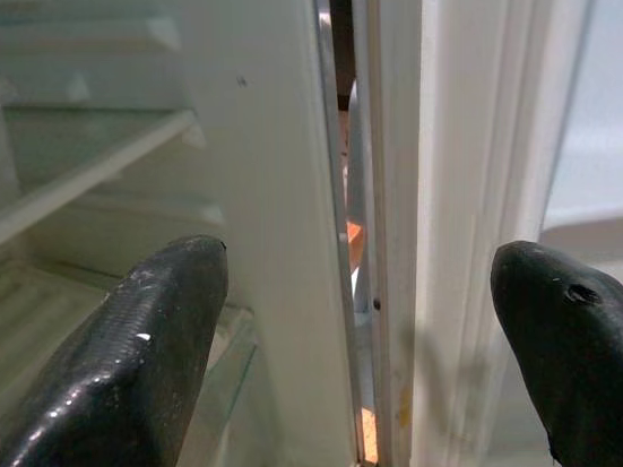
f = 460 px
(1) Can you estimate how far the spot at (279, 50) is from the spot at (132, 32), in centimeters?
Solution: I'd say 9.4 centimeters.
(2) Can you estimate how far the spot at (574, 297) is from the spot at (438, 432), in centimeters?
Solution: I'd say 32.8 centimeters.
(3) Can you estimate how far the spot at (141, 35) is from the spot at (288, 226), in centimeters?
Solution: I'd say 15.2 centimeters.
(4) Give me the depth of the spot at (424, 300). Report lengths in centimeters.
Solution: About 30.6 centimeters from the camera.
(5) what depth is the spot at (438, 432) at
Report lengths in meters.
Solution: I'd say 0.358 meters.
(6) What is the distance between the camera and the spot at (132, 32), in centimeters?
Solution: Maybe 27.7 centimeters.
